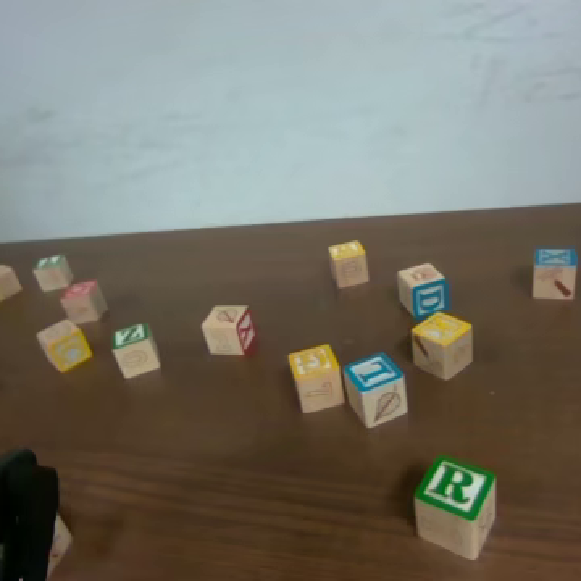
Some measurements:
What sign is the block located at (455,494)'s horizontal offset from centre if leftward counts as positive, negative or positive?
negative
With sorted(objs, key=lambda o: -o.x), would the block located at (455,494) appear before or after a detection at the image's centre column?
before
